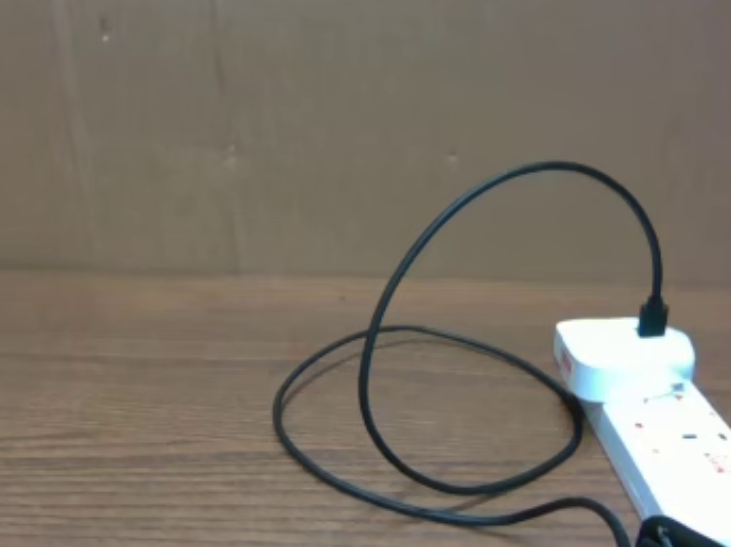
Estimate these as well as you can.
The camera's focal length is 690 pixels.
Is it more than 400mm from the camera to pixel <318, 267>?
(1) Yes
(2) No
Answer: 1
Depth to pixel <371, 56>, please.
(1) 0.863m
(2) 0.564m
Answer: 2
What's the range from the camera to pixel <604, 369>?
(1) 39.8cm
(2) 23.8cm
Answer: 1
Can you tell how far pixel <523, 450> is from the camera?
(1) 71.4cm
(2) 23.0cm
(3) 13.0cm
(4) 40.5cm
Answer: 4
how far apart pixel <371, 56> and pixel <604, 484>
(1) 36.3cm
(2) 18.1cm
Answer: 1
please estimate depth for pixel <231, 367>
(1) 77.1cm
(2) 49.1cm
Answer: 2
